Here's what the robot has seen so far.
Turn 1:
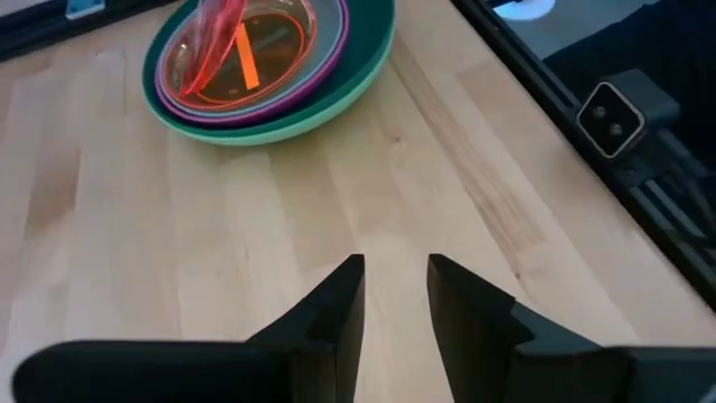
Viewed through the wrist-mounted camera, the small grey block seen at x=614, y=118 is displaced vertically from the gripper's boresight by 0.027 m up.
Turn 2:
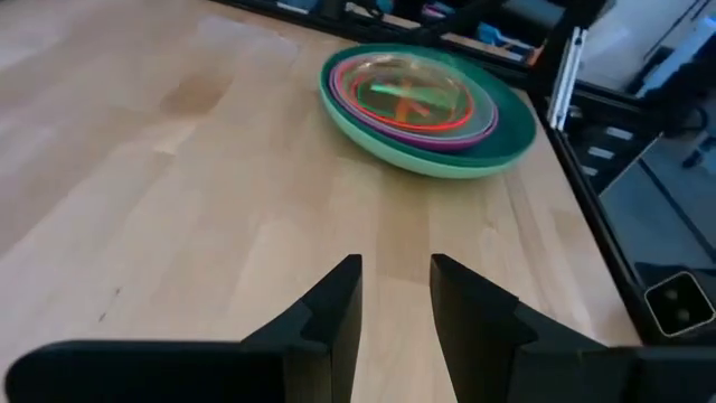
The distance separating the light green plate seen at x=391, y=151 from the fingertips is 0.242 m.
